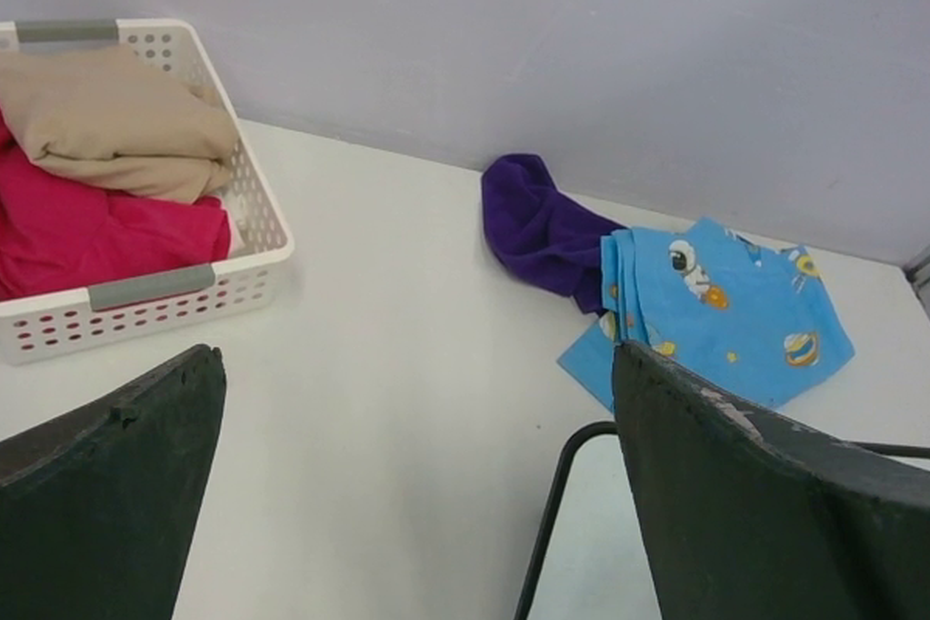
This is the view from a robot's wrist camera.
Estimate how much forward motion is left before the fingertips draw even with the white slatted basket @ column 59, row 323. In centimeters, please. 18
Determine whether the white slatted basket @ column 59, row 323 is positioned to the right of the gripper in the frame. no
